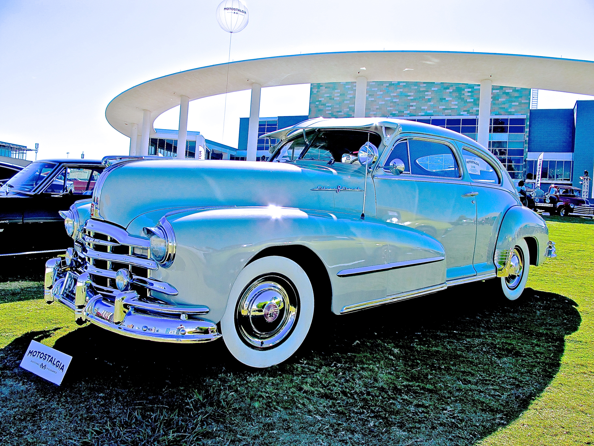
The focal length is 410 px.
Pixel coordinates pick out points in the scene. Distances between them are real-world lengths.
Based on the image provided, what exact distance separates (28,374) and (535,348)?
3.36 m

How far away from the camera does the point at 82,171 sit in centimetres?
587

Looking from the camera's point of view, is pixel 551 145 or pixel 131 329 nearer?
pixel 131 329

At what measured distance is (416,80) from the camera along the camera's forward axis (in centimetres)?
1936

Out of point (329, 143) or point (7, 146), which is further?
point (7, 146)

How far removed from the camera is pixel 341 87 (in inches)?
1277

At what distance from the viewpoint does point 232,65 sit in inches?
752

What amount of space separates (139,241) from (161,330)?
53cm

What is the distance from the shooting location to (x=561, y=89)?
63.8 ft

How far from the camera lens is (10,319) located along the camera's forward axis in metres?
3.31

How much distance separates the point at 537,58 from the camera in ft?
53.1

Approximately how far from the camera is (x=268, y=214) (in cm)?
243

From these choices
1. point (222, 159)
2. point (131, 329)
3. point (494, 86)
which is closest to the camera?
point (131, 329)

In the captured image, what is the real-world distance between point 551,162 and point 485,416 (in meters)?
39.0

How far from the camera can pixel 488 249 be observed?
4.20m

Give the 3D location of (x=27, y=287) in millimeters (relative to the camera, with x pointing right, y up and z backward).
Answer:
(-2846, -676, -4367)

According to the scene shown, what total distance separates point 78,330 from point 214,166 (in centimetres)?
165

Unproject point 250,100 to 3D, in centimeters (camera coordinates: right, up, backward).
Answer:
(-233, 616, -2091)

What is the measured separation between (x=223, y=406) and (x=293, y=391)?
412 millimetres

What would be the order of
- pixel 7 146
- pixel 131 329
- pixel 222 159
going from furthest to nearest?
pixel 7 146 → pixel 222 159 → pixel 131 329

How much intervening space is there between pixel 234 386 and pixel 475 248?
2798 mm

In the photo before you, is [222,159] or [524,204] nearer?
[222,159]

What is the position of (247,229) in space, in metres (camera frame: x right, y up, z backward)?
(-0.27, -0.03, -2.28)
